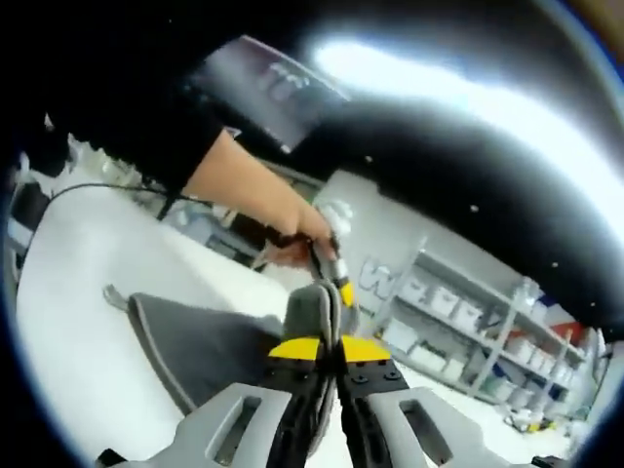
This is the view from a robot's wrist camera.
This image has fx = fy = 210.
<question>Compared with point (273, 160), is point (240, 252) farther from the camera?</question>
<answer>No.</answer>
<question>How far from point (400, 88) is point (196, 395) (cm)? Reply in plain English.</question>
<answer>I get 236 centimeters.</answer>
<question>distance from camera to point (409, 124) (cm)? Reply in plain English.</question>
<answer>191 centimeters or so.</answer>
